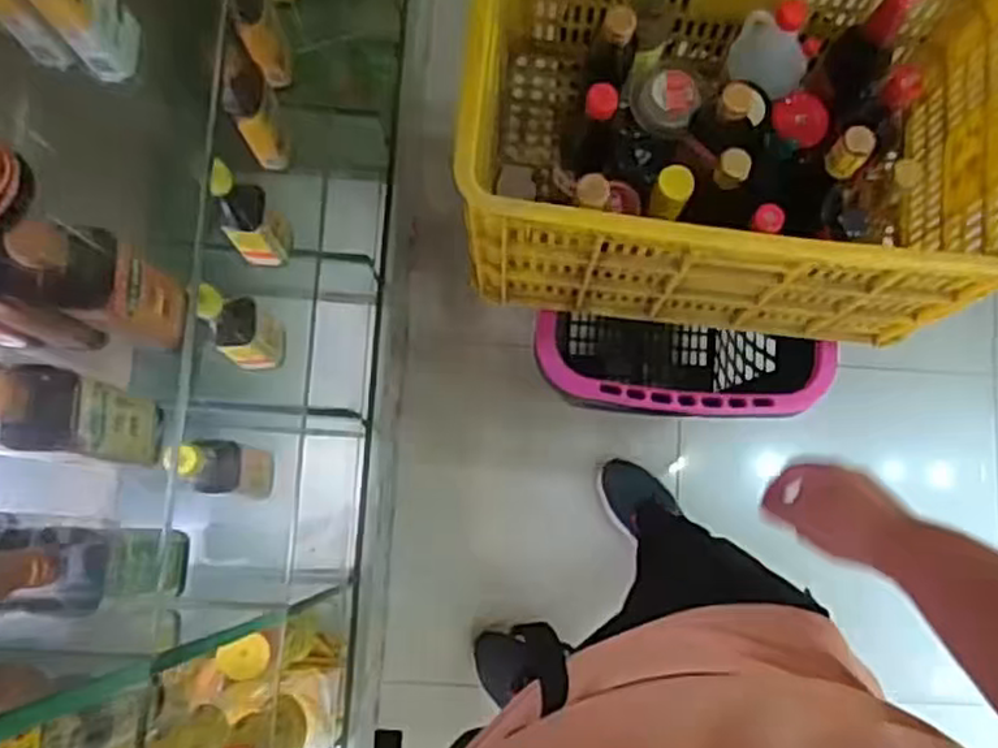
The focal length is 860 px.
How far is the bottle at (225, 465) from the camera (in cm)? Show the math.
Endpoints: (175, 464), (274, 475)
True span ≈ 10.5 cm
Span in pixels = √((274 - 175)² + (475 - 464)²) = 100 px
Depth = focal length × true span / span in pixels = 860 × 10.5 / 100 = 90.3 cm
